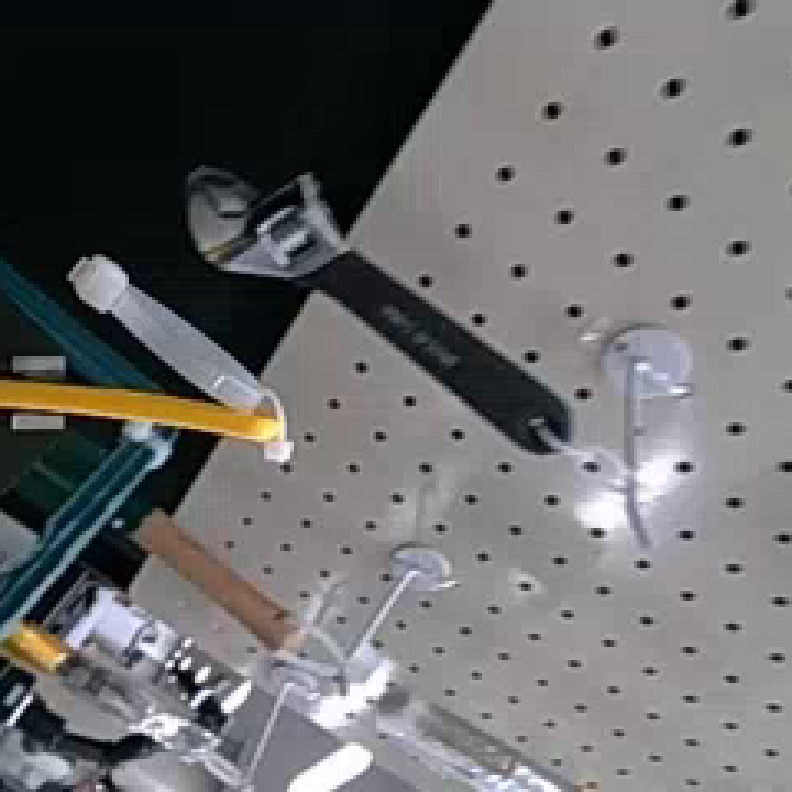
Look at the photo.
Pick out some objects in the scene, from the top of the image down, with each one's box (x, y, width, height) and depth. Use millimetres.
1. metal pegboard hook: [601, 327, 92, 221]; 298 mm
2. metal pegboard hook: [346, 544, 109, 116]; 409 mm

